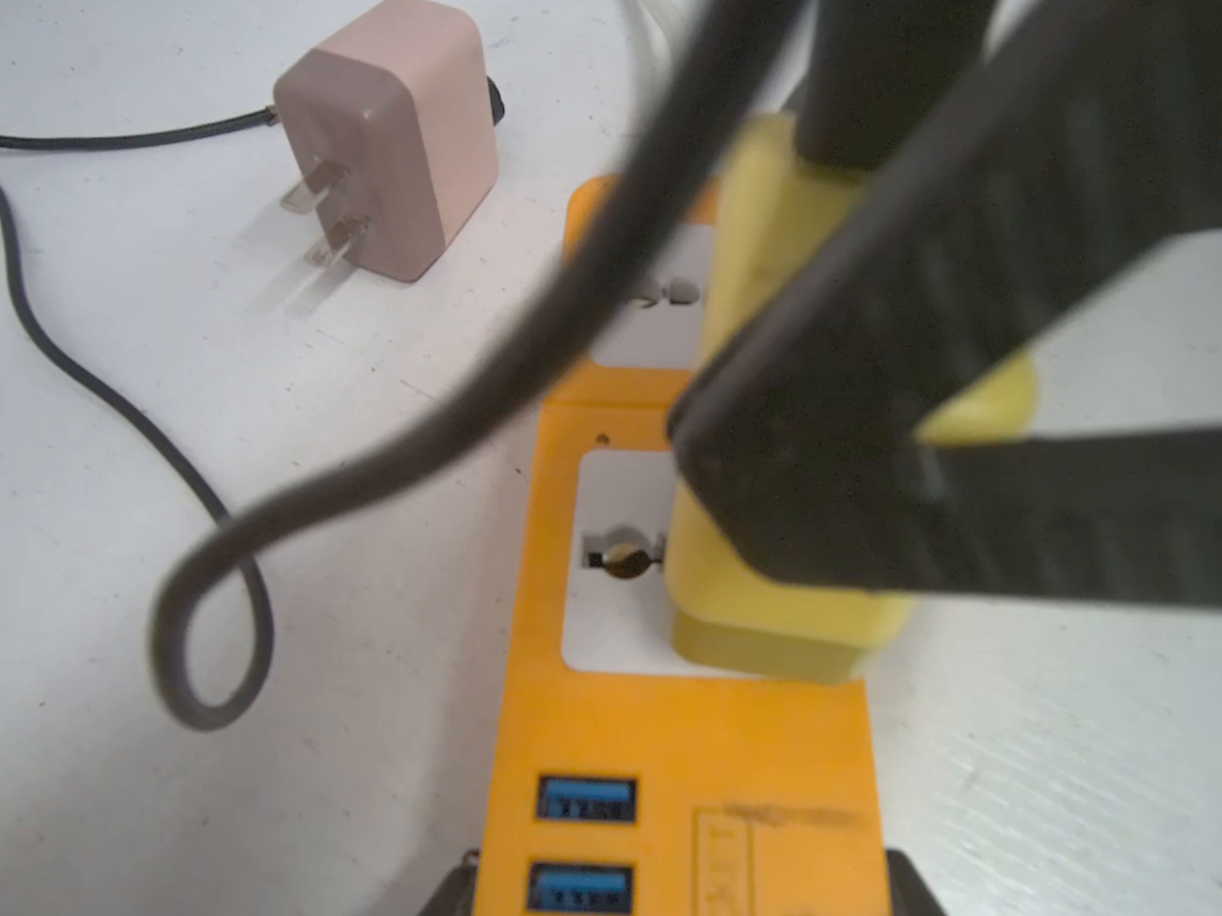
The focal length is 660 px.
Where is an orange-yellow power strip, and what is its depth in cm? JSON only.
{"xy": [683, 897], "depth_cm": 8.1}
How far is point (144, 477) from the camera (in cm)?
15.2
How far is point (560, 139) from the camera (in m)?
0.211
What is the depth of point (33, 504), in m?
0.148
